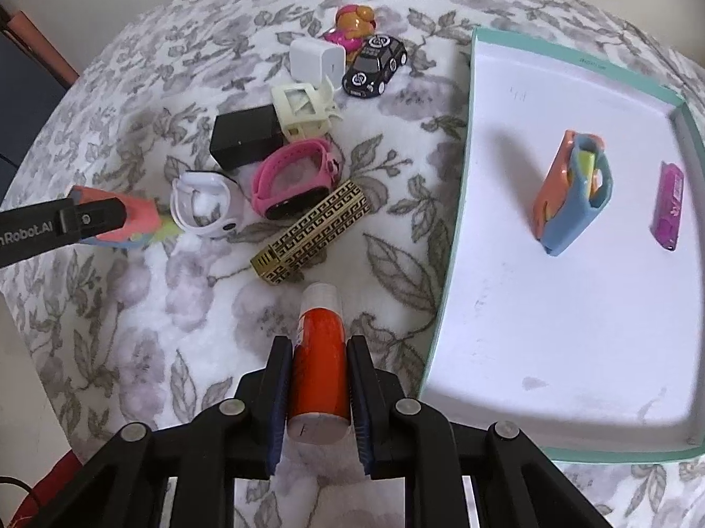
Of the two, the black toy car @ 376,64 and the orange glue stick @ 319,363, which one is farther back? The black toy car.
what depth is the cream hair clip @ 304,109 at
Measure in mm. About 219 mm.
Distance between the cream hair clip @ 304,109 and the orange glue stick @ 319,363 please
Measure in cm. About 18.3 cm.
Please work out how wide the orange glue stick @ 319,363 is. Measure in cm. About 1.8 cm.
